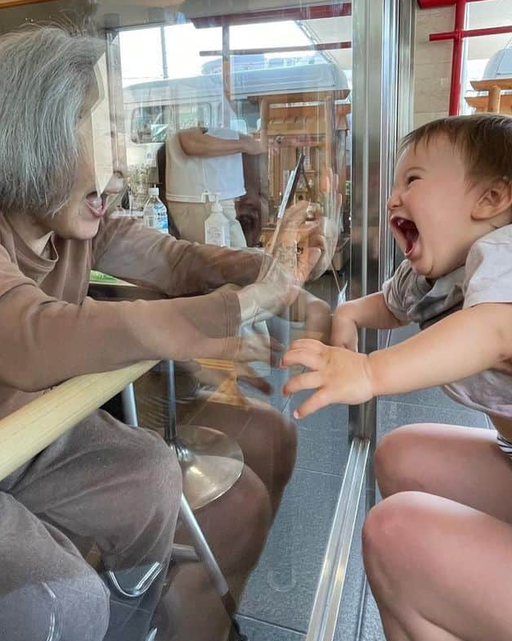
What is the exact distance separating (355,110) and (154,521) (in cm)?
116

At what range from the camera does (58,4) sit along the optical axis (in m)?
0.63

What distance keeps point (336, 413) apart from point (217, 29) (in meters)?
1.02

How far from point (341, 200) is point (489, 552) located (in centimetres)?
95

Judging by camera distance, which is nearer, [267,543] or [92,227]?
[92,227]

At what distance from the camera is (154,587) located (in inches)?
35.6

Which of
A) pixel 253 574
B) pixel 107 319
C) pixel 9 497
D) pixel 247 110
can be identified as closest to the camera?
pixel 107 319

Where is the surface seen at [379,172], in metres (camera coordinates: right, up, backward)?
(0.36, 0.44, -1.50)

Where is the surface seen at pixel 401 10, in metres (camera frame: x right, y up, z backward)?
(0.89, 1.88, -2.94)

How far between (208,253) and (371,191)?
0.75 meters

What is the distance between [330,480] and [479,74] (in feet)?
15.6

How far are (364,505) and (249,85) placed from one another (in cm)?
126

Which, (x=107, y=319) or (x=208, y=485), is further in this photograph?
(x=208, y=485)

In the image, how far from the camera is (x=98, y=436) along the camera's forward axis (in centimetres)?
92

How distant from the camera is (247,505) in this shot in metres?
1.08

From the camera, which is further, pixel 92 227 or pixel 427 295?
pixel 427 295

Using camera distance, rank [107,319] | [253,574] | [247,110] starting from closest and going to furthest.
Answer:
[107,319], [247,110], [253,574]

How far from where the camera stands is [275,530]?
1.18m

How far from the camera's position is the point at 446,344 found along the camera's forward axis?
68 cm

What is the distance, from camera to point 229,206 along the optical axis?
0.92 meters

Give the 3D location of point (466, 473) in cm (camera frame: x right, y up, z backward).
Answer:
(37, -26, -97)

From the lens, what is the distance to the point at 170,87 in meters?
0.68

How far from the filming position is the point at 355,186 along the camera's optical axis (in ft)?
4.81
